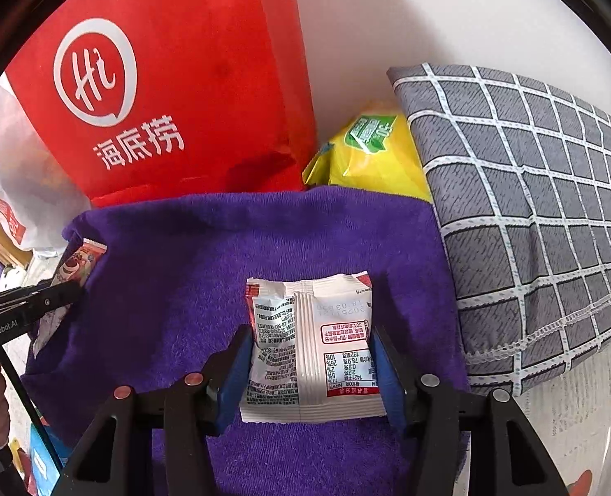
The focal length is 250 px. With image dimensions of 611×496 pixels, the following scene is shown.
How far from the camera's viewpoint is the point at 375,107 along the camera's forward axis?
0.582 ft

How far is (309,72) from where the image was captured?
197 mm

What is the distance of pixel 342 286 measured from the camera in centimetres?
11.6

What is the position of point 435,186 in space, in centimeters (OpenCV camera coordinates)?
(7.3, -3.6, 12.7)

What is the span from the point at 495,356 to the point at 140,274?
9.76 inches

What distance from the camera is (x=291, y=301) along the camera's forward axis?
0.376 feet

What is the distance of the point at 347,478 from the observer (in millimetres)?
85

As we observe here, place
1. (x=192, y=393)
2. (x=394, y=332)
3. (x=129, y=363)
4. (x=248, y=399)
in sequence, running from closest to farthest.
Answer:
(x=192, y=393) < (x=248, y=399) < (x=394, y=332) < (x=129, y=363)

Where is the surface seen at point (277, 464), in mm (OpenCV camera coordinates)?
(-16, 112, 95)

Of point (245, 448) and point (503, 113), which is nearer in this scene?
point (245, 448)

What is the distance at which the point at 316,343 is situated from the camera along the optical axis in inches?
4.00

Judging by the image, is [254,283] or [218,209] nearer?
[254,283]

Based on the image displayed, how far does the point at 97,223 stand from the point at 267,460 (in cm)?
25.8

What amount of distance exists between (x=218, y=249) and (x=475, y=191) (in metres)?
0.172

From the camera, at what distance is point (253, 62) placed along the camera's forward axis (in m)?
0.097

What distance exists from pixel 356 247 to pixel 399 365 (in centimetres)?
8.0

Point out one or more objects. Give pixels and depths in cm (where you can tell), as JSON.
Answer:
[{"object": "yellow packet", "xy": [373, 159], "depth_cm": 15.2}, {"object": "grey checked cushion", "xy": [533, 233]}, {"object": "pink packet", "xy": [81, 262]}, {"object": "white snack packet", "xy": [311, 315], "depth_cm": 10.9}]

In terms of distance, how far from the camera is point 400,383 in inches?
2.69
